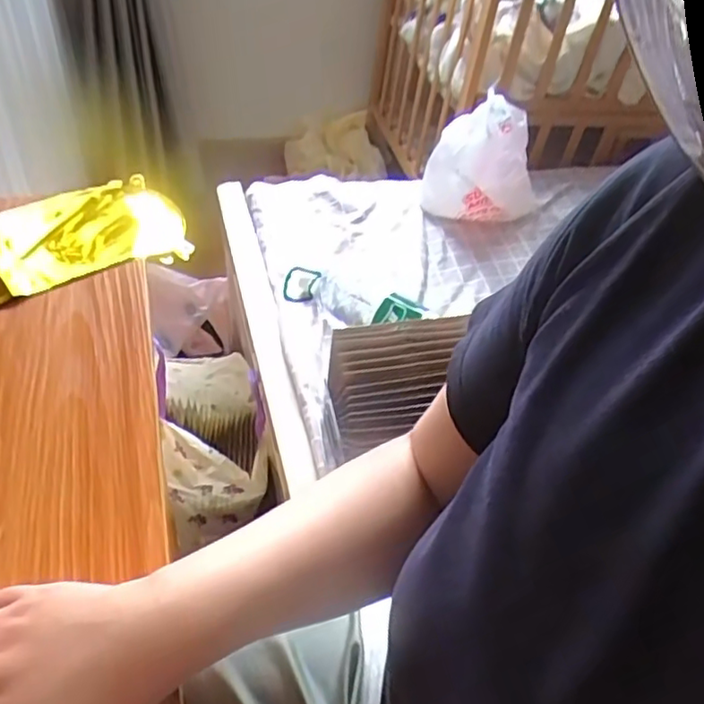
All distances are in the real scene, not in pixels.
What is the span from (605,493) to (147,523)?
28.8 centimetres

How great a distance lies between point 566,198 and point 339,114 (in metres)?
1.00

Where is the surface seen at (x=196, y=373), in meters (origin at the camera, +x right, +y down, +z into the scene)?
(-0.289, 0.039, 1.185)

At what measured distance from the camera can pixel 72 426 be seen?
458 millimetres

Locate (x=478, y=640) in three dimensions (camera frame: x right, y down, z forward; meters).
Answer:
(0.053, 0.121, 0.268)

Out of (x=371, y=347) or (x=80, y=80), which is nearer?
(x=371, y=347)

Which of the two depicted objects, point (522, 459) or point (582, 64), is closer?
point (522, 459)

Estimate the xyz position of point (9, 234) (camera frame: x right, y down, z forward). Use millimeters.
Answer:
(-344, -118, 639)

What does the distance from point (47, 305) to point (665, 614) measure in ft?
1.66

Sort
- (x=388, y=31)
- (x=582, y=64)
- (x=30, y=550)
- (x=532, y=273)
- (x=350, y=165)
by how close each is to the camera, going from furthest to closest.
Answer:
(x=350, y=165)
(x=388, y=31)
(x=582, y=64)
(x=30, y=550)
(x=532, y=273)

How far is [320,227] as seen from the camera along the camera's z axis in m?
1.19

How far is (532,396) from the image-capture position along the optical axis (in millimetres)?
286

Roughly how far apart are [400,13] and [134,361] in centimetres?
138.9

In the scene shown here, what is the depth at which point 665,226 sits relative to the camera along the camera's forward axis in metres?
0.26

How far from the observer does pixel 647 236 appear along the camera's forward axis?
0.26 metres

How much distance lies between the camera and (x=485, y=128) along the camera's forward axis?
1.14 metres

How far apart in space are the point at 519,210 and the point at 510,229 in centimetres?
6.6

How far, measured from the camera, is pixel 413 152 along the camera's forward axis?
66.31 inches

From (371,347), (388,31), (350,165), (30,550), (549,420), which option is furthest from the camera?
(350,165)

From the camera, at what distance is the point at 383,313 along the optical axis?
3.196ft

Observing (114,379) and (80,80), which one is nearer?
(114,379)

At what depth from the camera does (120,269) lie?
22.60 inches

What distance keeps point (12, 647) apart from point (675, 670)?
0.971 feet
